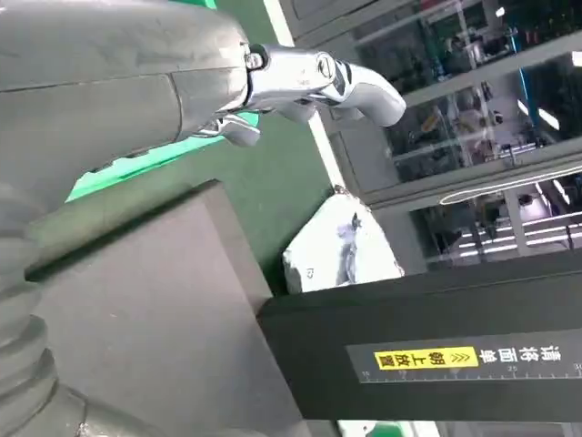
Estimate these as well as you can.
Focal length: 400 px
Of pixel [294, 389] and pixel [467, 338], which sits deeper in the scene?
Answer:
Pixel [294, 389].
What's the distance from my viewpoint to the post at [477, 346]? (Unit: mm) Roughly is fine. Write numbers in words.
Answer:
Three hundred sixty-three millimetres.
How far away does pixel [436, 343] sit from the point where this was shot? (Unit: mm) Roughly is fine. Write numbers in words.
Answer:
Three hundred seventy-nine millimetres.
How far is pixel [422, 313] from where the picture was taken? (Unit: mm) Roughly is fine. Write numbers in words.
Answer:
Three hundred seventy-three millimetres.
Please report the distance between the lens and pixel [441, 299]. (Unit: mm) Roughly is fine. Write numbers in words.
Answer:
Three hundred sixty millimetres.
